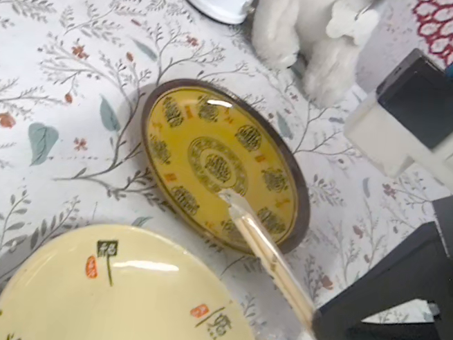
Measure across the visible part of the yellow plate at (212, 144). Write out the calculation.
Actual size ≈ 14.8 cm
Opposite edges: (151, 96), (297, 243)
Size in the image = √((297 - 151)² + (243 - 96)²) = 207 px
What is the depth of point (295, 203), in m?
0.363
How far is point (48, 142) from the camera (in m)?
0.290
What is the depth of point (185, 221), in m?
0.304
